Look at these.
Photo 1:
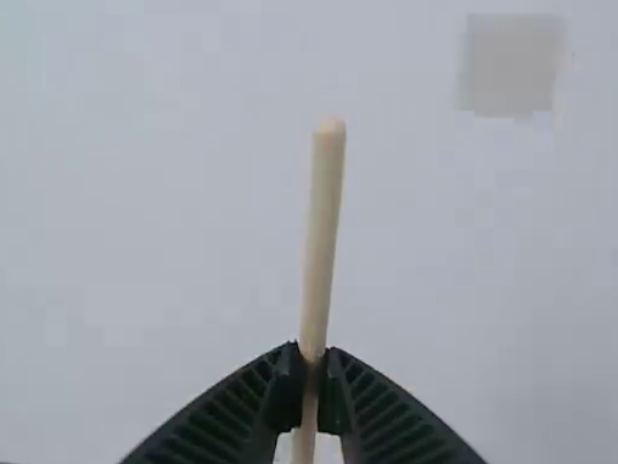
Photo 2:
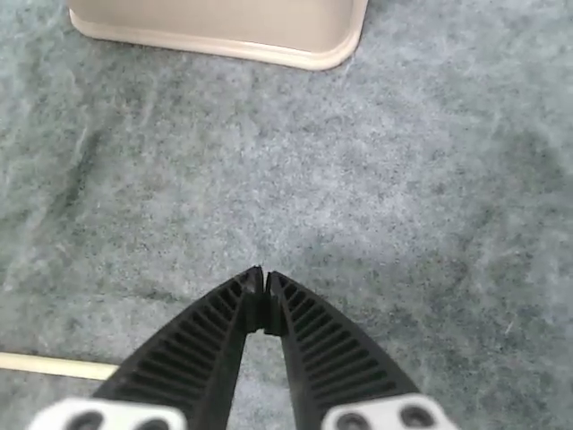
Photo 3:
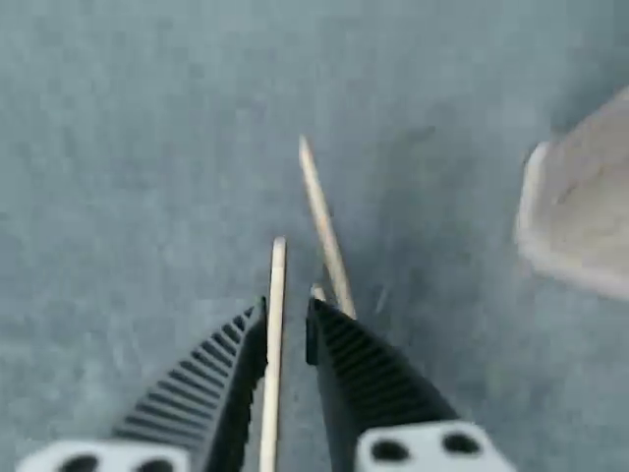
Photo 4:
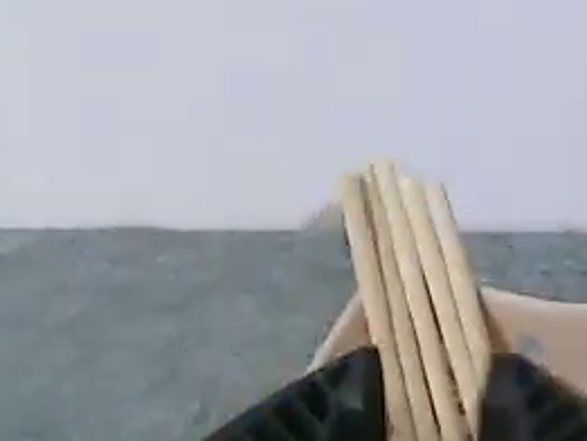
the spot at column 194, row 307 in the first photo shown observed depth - 43.8 cm
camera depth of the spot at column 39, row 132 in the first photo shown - 41.3 cm
